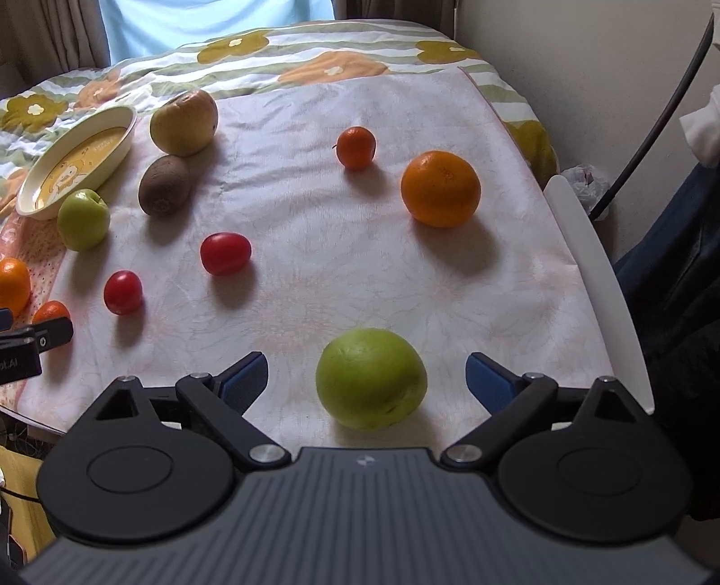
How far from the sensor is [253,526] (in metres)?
0.038

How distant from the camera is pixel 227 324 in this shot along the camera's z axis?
20.6cm

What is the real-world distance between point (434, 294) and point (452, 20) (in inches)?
59.80

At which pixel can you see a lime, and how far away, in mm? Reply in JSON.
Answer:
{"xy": [370, 377], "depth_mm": 144}

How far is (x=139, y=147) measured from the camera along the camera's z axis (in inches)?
12.53

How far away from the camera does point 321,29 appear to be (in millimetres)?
956

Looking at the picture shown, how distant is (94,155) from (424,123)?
0.420m

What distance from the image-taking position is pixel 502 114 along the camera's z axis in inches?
24.45

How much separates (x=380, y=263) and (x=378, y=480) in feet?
0.613

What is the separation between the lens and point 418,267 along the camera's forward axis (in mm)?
230

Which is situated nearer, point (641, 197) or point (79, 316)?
point (79, 316)

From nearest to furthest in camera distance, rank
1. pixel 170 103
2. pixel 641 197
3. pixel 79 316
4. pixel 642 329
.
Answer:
pixel 79 316, pixel 170 103, pixel 642 329, pixel 641 197

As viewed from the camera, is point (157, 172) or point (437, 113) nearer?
point (157, 172)

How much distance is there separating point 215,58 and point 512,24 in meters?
1.007

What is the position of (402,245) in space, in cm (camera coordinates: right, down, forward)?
(2.8, -2.3, 24.1)

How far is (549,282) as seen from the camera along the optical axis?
0.700 feet

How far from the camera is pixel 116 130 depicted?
13.22 inches

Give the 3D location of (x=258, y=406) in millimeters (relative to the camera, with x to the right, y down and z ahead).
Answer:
(-61, 75, 177)
